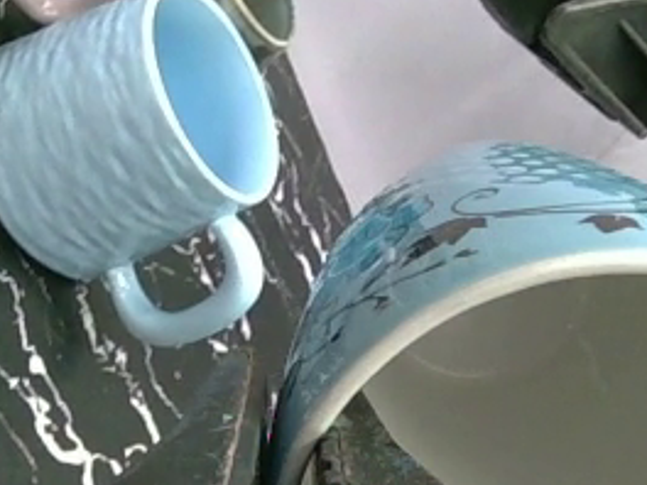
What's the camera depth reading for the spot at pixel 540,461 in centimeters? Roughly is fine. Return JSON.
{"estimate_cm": 17}

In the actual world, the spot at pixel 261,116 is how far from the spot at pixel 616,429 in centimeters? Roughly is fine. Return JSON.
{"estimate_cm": 27}

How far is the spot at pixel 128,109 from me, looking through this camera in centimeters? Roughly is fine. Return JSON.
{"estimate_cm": 33}

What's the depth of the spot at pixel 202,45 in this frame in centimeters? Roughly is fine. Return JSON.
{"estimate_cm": 39}

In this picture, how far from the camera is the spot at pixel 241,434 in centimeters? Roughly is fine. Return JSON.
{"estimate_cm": 11}

